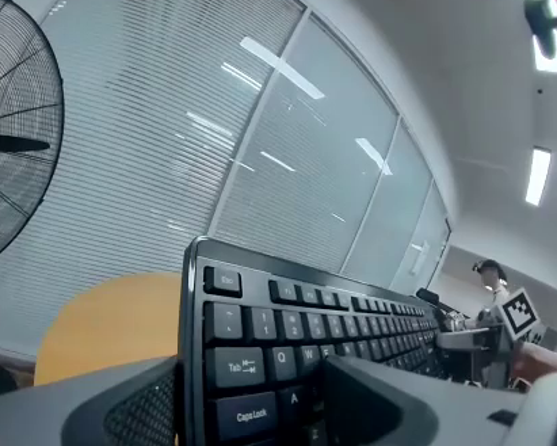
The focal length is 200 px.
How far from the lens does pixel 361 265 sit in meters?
1.70

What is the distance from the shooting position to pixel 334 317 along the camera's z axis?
0.336 ft

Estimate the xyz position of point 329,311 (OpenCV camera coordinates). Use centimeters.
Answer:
(3.0, 4.8, 10.6)

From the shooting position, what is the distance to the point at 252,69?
2.908ft

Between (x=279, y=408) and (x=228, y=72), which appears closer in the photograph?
(x=279, y=408)

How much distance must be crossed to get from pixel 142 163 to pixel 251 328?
2.914 feet

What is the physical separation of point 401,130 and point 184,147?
5.627 feet

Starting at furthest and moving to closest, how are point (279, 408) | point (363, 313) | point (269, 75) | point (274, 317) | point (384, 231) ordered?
point (384, 231) > point (269, 75) > point (363, 313) > point (274, 317) > point (279, 408)

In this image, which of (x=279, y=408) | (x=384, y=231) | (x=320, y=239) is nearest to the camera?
(x=279, y=408)

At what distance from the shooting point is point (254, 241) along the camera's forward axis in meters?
1.08

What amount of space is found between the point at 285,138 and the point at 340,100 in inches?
19.54

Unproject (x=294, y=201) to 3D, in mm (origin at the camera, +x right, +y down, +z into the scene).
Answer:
(93, -124, 1176)

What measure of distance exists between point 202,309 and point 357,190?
4.969 feet

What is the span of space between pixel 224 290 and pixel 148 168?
86.8 cm

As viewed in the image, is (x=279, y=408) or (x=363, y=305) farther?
(x=363, y=305)

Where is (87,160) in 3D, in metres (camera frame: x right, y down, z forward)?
(-0.717, -0.276, 0.596)

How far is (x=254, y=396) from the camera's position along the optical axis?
5.8 cm

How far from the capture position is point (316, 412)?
67mm

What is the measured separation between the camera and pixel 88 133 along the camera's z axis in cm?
58.0

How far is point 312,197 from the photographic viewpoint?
4.056 ft

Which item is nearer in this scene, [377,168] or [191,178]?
[191,178]

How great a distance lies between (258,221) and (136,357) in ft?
2.79

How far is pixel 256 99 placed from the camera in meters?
0.93
